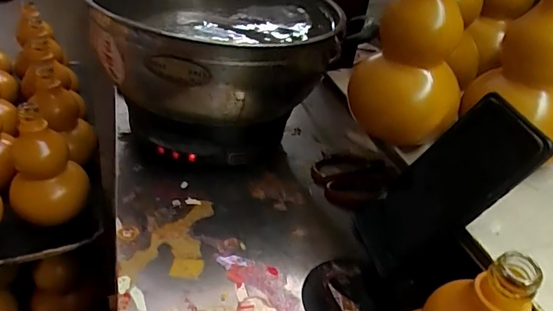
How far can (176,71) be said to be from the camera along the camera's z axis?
46.5 cm

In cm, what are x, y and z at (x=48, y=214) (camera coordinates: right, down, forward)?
(-30.5, 7.8, 62.9)

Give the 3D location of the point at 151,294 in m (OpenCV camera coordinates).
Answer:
(-0.116, 0.129, 0.438)

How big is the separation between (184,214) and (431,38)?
1.027 ft

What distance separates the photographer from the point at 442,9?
0.39m

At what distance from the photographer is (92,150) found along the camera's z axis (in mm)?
809

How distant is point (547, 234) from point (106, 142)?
1278mm

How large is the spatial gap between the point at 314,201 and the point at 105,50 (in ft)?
0.95

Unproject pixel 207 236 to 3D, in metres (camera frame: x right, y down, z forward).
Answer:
(-0.073, 0.086, 0.499)

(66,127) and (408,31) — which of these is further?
(66,127)

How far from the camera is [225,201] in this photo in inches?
22.03

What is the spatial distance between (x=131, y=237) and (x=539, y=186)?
38.9cm

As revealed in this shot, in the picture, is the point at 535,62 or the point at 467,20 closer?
the point at 535,62

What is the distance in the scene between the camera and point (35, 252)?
0.61m

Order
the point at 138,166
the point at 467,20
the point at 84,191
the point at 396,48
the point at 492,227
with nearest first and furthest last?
the point at 492,227 < the point at 396,48 < the point at 467,20 < the point at 138,166 < the point at 84,191

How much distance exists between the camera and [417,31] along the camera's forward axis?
381 mm

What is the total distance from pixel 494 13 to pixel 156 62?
385 millimetres

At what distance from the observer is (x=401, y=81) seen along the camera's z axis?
0.41 metres

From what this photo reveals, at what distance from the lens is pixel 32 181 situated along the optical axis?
0.60 meters

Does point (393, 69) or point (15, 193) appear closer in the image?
point (393, 69)

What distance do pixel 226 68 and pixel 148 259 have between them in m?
0.20

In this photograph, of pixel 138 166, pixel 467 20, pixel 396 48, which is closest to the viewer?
pixel 396 48

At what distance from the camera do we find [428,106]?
445 mm
